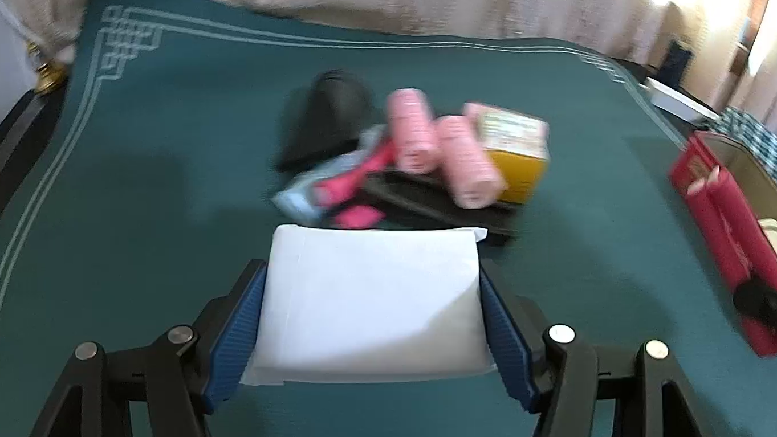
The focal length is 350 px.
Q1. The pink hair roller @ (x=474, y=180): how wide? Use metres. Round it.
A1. I'd say 0.03 metres.

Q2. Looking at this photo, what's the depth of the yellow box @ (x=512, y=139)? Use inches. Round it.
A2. Roughly 9 inches from the viewpoint.

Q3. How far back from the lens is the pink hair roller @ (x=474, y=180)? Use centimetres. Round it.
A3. 19 centimetres or so.

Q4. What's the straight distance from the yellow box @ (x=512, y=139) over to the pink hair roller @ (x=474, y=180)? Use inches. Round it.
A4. Around 2 inches, point to point.

